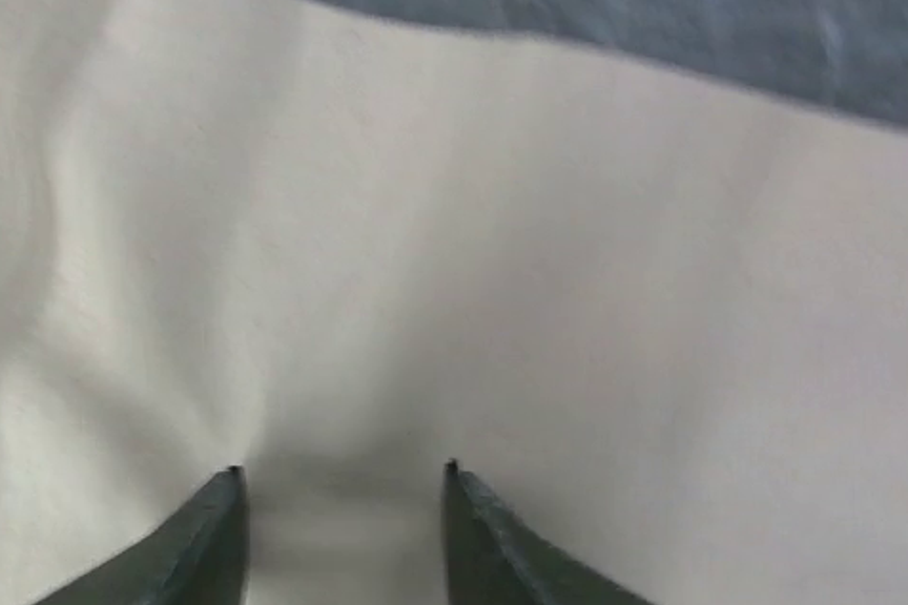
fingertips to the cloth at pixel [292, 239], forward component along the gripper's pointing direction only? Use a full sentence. The approach-axis offset between the TCP and the cloth at pixel [292, 239] is 0.036 m.
